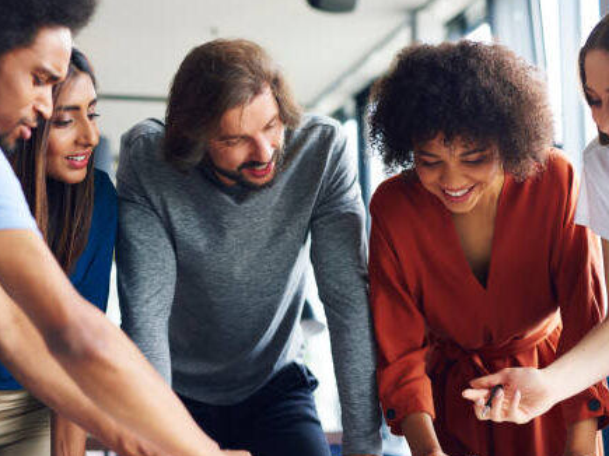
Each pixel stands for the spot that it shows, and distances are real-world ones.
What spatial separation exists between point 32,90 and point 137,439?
0.50 metres

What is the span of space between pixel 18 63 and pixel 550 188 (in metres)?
1.02

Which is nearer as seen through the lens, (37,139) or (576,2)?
(37,139)

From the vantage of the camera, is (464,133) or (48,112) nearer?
(48,112)

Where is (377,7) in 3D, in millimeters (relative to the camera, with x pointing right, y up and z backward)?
(474, 1437, -5620)

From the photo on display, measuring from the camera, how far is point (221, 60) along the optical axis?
5.39 ft

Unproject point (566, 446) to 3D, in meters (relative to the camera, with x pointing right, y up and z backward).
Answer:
(0.46, -0.39, -1.52)

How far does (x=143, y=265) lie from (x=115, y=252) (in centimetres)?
11

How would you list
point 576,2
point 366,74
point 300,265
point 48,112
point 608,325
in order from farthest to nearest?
1. point 366,74
2. point 576,2
3. point 300,265
4. point 608,325
5. point 48,112

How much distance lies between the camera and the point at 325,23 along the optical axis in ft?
19.4

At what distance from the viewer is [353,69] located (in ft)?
22.6

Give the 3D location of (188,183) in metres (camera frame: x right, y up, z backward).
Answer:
(-0.23, 0.09, -1.72)

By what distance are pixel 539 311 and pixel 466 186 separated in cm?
29

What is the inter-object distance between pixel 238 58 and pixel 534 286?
28.4 inches

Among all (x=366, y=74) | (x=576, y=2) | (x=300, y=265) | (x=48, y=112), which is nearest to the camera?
(x=48, y=112)

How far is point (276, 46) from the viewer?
636 centimetres

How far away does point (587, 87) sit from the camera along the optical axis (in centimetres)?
153

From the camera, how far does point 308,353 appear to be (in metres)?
6.41

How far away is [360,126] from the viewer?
7.21 metres

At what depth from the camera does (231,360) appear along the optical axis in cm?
177

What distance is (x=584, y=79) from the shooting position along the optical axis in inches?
61.0

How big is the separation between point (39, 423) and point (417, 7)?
4562 mm

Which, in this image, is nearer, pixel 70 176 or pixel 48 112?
pixel 48 112
